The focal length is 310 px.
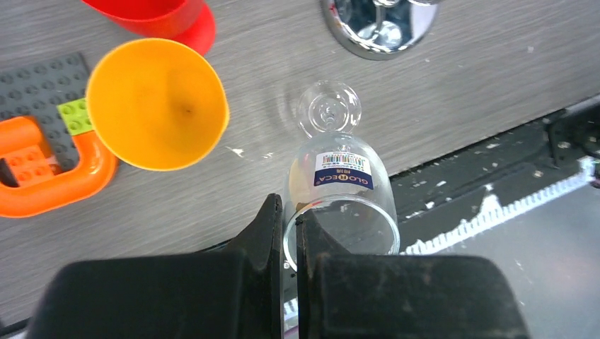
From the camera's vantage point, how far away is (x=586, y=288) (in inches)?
20.22

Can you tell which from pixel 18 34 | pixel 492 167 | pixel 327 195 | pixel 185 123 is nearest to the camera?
pixel 327 195

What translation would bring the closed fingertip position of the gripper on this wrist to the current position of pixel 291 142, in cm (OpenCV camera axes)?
(-0.7, -5.3, 23.0)

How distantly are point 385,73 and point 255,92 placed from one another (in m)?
0.167

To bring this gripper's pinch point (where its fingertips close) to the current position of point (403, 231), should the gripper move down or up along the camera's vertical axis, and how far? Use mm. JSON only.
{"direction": "down", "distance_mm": 67}

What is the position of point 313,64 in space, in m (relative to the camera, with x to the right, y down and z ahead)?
(0.016, -0.128, 0.368)

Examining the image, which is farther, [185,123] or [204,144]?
[185,123]

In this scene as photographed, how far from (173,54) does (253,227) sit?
0.151 metres

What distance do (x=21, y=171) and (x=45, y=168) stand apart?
2.1 centimetres

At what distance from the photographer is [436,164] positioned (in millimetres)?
423

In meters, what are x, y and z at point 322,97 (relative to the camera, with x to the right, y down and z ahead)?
(0.027, -0.089, 0.377)

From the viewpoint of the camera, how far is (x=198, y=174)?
36.4 centimetres

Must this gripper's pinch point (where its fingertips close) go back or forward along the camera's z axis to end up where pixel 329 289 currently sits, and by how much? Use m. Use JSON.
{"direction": "back", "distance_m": 0.115}

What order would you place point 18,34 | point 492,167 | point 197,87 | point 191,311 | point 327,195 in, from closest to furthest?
point 191,311 < point 327,195 < point 197,87 < point 18,34 < point 492,167

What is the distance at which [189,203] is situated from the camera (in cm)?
36.9

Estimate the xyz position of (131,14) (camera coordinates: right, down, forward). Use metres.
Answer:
(-0.129, -0.120, 0.232)

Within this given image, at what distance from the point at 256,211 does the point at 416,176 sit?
0.222 metres

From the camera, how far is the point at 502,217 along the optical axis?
457mm

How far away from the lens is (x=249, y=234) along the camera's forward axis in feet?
0.320

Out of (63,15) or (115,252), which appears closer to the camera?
(63,15)

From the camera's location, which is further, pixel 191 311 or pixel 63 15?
pixel 63 15

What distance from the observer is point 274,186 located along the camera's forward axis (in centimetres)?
38.5

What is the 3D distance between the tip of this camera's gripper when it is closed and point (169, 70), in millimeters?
154

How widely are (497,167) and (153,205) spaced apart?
0.472 m

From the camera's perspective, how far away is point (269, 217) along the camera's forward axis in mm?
115

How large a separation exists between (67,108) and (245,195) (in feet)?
0.672

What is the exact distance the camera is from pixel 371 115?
0.393 metres
